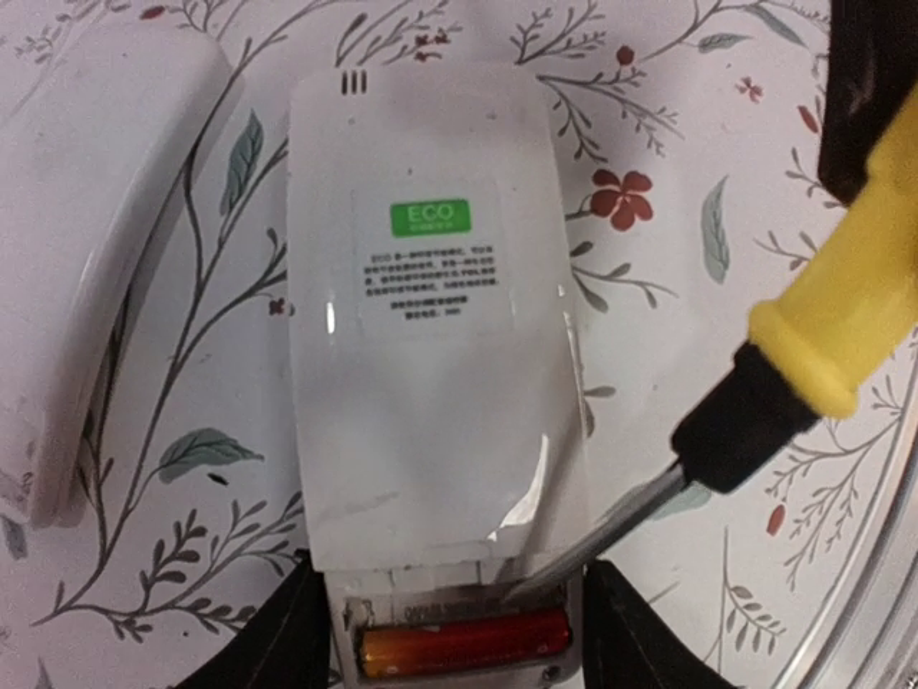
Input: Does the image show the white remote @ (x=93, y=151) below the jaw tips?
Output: No.
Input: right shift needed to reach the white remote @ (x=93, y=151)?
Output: No
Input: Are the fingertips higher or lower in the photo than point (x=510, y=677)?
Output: The fingertips are higher in the photo.
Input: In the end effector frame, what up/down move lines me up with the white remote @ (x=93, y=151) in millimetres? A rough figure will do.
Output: Nudge it 89 mm up.
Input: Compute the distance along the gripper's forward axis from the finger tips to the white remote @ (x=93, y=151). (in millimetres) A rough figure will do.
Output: The white remote @ (x=93, y=151) is 36 mm ahead.
